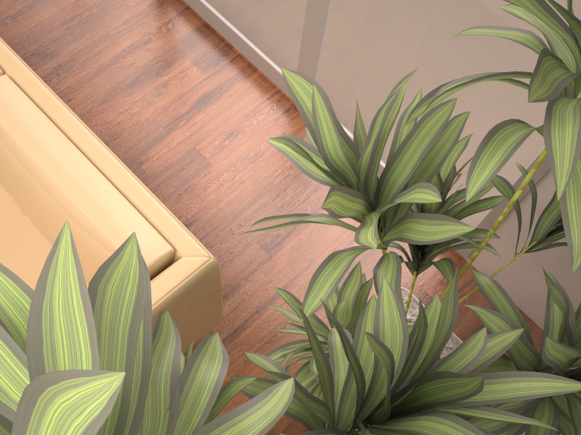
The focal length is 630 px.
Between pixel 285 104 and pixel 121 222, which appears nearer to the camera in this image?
pixel 121 222

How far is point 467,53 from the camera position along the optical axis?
2.02 metres

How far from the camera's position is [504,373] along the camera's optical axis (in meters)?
1.06

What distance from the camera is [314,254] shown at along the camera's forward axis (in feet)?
8.78

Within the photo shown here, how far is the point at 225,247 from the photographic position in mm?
2651

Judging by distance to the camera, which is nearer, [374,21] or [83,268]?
[83,268]

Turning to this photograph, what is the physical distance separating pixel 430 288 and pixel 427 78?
90 centimetres

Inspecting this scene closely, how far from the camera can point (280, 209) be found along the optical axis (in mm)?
2755

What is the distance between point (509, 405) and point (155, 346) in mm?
726

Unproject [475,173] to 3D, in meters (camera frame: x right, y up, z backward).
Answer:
(0.32, 0.07, -1.10)

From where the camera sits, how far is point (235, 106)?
2.97 m

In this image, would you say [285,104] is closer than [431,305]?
No

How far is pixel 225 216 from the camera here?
272 centimetres

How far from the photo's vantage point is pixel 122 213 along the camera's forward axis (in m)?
1.77

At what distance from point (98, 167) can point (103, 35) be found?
56.7 inches

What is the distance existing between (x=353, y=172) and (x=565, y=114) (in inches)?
15.9

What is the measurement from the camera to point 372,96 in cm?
252

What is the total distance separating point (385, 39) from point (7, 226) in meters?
1.47

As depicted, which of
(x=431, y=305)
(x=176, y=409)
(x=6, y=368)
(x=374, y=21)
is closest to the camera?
(x=6, y=368)

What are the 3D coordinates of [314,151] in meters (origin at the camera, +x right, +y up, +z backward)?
(0.05, 0.14, -1.36)

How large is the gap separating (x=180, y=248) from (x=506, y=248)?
135 centimetres

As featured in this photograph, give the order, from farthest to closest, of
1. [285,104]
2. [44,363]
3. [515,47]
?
[285,104] > [515,47] > [44,363]

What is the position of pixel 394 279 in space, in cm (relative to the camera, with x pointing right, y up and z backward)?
(23, -14, -137)
